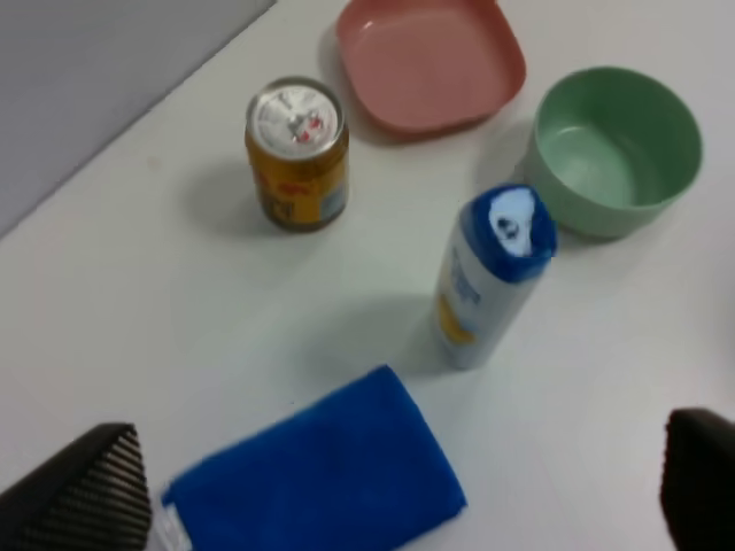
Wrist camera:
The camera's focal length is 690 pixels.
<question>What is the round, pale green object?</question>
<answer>A bowl</answer>
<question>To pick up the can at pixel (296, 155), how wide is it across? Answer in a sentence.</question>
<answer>A grasp on the can at pixel (296, 155) requires a jaw opening of about 2.4 in.</answer>
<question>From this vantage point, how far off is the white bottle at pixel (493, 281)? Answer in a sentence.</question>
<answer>Along the camera's viewing axis, the white bottle at pixel (493, 281) is 13.0 in out.</answer>
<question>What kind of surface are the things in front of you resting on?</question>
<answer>A plain white surface, like a tabletop</answer>
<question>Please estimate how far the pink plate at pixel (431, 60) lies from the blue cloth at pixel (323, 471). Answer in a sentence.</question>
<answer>The distance of the pink plate at pixel (431, 60) from the blue cloth at pixel (323, 471) is about 13.9 in.</answer>
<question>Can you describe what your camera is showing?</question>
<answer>I see a white surface holding a gold can, a white container with a blue top, a pink dish, a green bowl and a folded blue cloth, with dark gripper fingers at the lower corners.</answer>
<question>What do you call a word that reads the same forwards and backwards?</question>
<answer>It is called a palindrome.</answer>
